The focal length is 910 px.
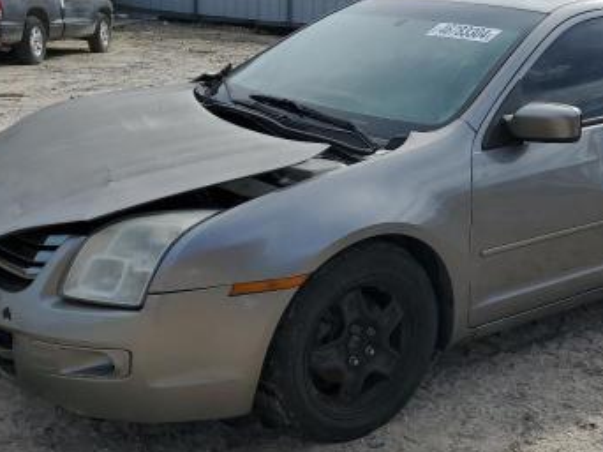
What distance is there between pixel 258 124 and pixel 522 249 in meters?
1.15

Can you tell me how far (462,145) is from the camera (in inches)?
131

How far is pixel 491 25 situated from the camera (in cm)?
380

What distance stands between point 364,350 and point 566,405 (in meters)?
0.97

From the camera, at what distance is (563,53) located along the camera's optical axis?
3.73 meters

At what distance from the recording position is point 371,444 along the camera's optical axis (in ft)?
10.7

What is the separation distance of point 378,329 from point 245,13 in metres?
22.2

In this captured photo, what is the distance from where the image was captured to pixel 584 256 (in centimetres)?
378

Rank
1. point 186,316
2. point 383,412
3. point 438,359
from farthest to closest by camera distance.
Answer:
point 438,359 > point 383,412 > point 186,316

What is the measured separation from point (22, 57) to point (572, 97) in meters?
11.8

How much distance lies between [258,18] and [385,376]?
21977 millimetres

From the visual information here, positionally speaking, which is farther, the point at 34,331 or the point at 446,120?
the point at 446,120

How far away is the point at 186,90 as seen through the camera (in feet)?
13.9

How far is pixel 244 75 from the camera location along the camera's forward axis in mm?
4291

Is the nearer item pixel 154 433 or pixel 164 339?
pixel 164 339

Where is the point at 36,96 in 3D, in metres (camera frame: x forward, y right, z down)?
(11.26, -3.15, -1.55)

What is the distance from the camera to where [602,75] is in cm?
386

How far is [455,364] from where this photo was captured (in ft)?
12.8

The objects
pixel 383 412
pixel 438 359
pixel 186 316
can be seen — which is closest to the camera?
pixel 186 316

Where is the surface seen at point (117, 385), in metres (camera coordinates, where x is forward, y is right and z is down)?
(2.82, -0.55, 0.48)

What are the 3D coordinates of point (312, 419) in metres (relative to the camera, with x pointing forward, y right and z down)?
(3.10, 0.04, 0.65)

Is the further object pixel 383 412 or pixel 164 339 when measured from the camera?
pixel 383 412

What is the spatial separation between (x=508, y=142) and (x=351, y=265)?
0.87 m
